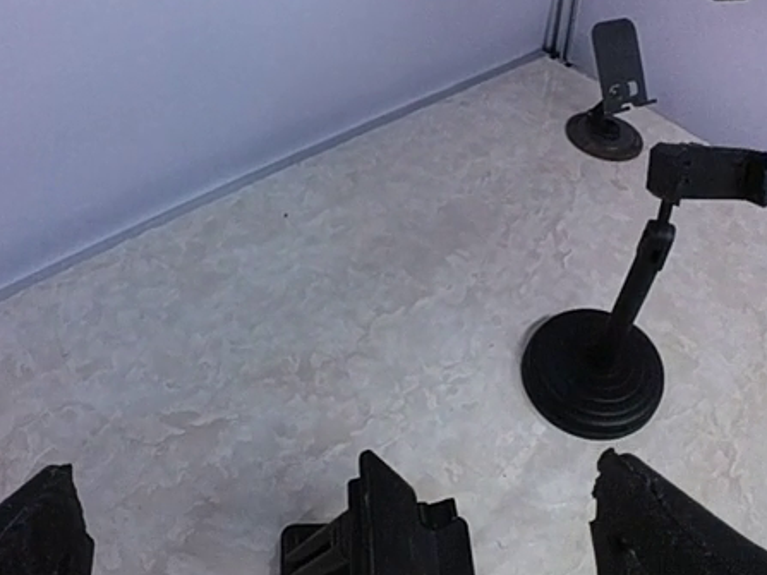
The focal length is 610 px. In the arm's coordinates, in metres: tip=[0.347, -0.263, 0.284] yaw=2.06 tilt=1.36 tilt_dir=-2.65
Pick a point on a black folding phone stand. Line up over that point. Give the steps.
Black folding phone stand: pixel (395, 553)
Where the gripper would land: below the picture
Gap right in the picture: about 0.022 m
Gap up in the picture: about 0.050 m
Picture right, in the arm's axes = (cos(yaw), sin(yaw)) = (cos(2.06), sin(2.06)) = (-0.470, 0.883)
Picture up, in the arm's axes = (-sin(yaw), cos(yaw)) = (-0.883, -0.470)
Move = gap right * picture right + gap up * picture up = 0.022 * (-0.470, 0.883) + 0.050 * (-0.883, -0.470) = (-0.054, -0.004) m
Goal = tip + move = (0.347, -0.263) + (-0.054, -0.004) = (0.293, -0.267) m
Length of the move = sqrt((-0.054)^2 + (-0.004)^2) = 0.054 m
Lined up before the move (within 0.02 m)? 0.054 >= 0.02, so no
